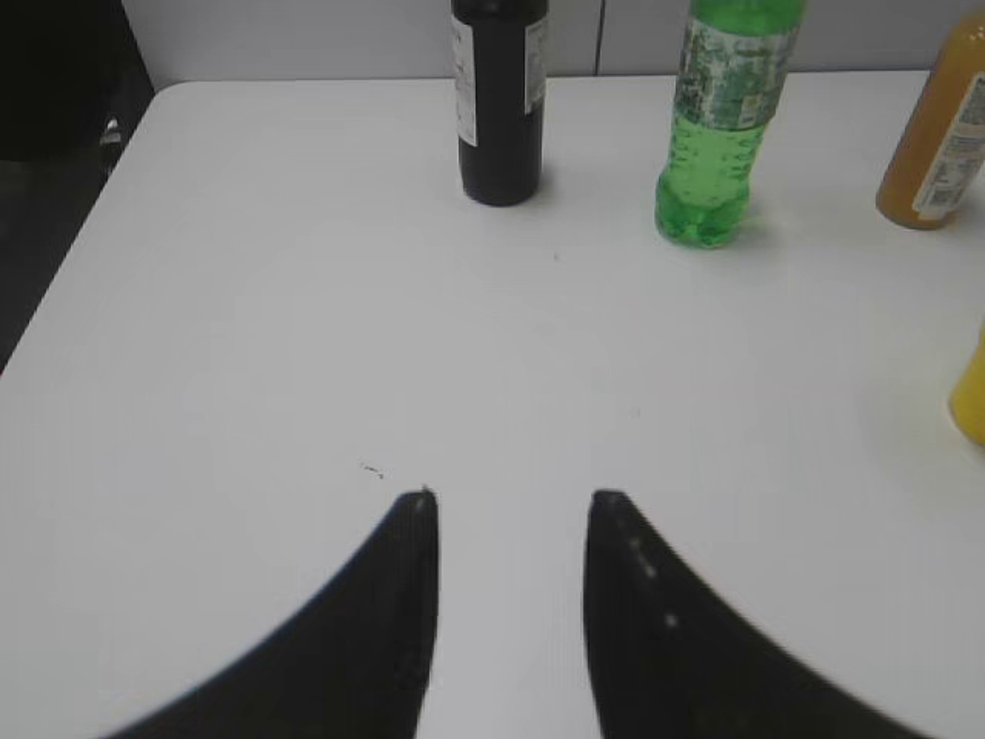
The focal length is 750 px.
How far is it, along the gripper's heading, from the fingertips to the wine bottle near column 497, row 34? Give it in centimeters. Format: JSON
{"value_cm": 38}

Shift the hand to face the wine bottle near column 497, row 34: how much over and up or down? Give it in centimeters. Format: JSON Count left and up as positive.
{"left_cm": 0, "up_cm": 9}

